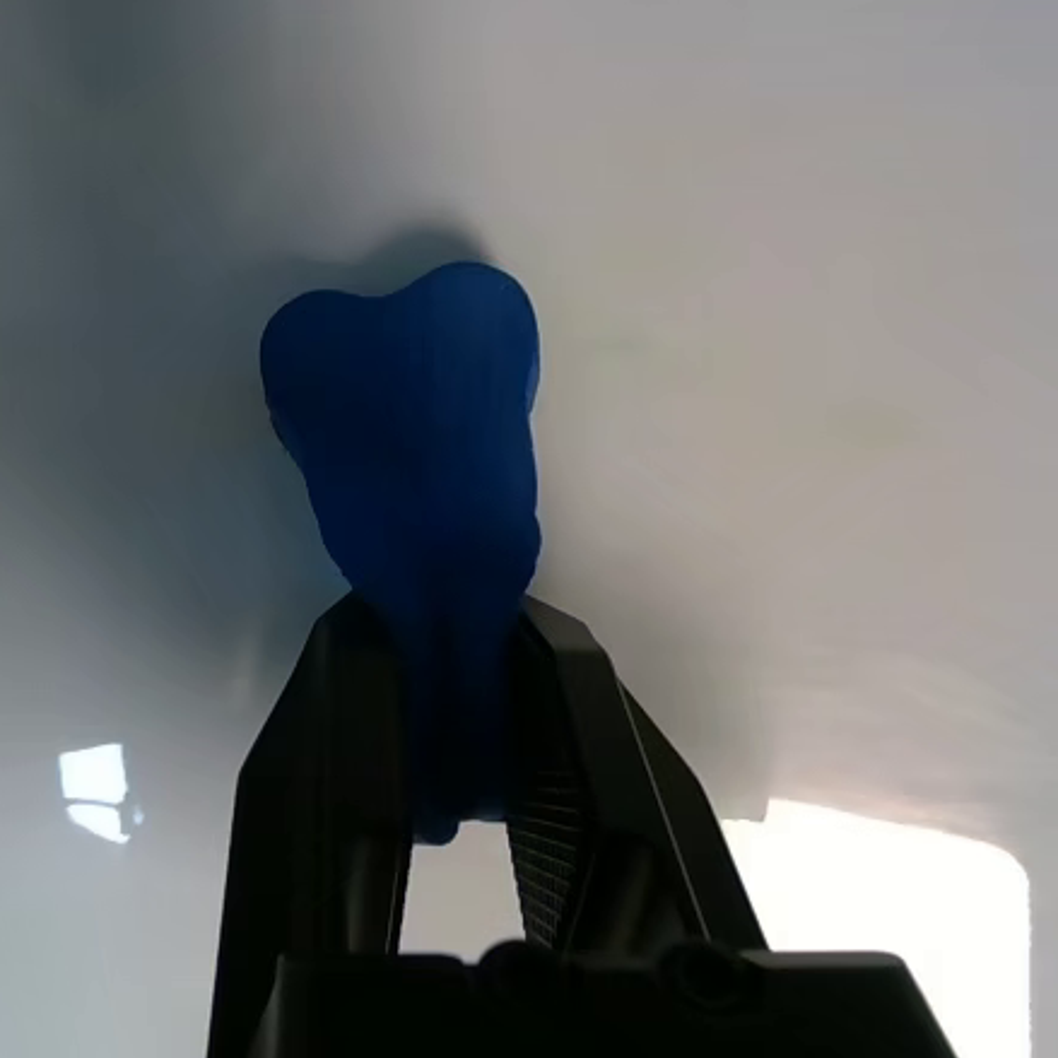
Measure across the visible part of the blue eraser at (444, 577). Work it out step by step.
Physical size ≈ 7.1 cm
Edge pixels: (387, 294), (491, 806)
Size in pixels = √((491 - 387)² + (806 - 294)²) = 522 px
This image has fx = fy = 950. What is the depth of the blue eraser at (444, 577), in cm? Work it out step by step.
Distance from the camera = focal length · physical size / size in pixels = 950 · 7.1 / 522 = 12.9 cm
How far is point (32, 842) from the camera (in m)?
0.169
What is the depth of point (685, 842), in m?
0.092
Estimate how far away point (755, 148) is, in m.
0.139
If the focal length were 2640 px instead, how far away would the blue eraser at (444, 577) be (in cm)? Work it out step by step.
Distance from the camera = focal length · physical size / size in pixels = 2640 · 7.1 / 522 = 35.9 cm
